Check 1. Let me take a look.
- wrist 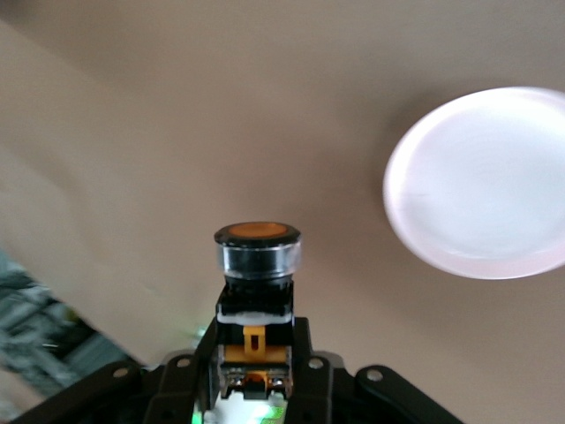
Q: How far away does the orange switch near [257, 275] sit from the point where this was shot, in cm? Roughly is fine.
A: Approximately 13 centimetres.
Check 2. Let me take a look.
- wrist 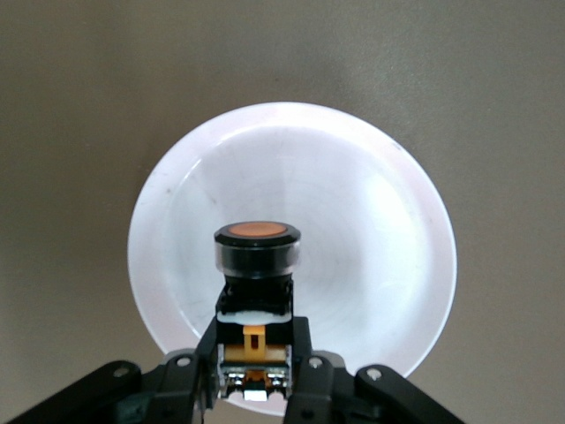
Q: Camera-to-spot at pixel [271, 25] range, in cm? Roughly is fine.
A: 18 centimetres, roughly.
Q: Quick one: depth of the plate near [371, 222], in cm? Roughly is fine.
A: I'd estimate 19 centimetres.
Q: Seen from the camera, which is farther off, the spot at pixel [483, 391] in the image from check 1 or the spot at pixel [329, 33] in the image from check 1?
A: the spot at pixel [483, 391] in the image from check 1
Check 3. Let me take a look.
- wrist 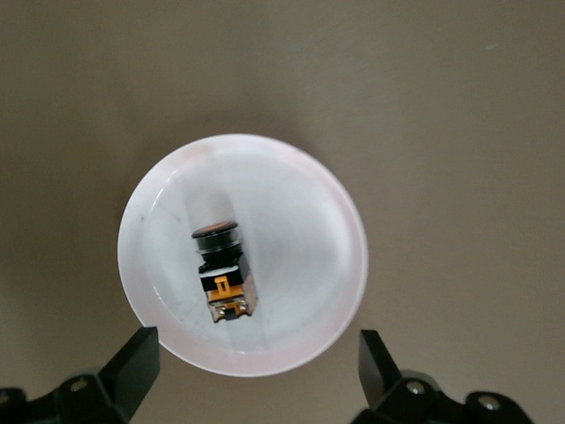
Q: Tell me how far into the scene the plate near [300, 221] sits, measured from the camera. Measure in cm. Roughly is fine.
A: 26 centimetres, roughly.
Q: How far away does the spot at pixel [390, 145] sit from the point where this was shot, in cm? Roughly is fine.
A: Maybe 25 centimetres.
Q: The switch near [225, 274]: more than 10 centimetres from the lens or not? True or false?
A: true
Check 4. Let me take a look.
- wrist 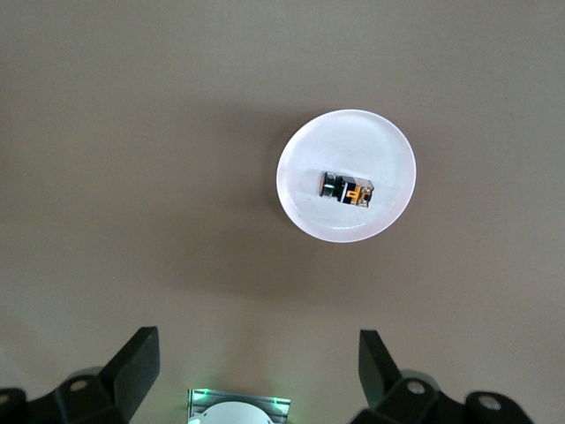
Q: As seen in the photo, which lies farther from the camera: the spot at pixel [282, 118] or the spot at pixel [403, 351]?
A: The spot at pixel [403, 351] is further.
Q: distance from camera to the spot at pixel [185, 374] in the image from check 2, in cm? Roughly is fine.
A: It's roughly 11 centimetres from the lens.
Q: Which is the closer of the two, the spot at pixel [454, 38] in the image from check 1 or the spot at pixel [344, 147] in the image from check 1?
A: The spot at pixel [454, 38] in the image from check 1, by the look of it.
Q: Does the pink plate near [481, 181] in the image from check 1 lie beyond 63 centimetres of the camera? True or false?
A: false
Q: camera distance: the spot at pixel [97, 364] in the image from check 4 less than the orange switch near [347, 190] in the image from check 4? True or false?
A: false
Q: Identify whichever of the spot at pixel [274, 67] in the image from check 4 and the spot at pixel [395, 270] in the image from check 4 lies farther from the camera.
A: It would be the spot at pixel [395, 270] in the image from check 4.
